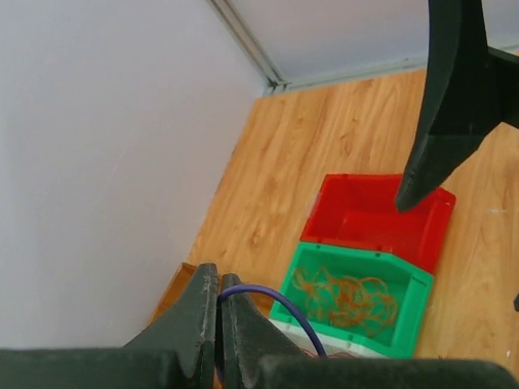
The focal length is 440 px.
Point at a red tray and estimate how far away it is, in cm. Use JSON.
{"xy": [354, 220], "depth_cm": 70.7}
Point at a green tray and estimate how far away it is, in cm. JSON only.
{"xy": [408, 280], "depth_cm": 57.6}
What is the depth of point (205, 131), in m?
0.921
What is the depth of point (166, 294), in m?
0.824
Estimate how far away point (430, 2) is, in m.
0.203
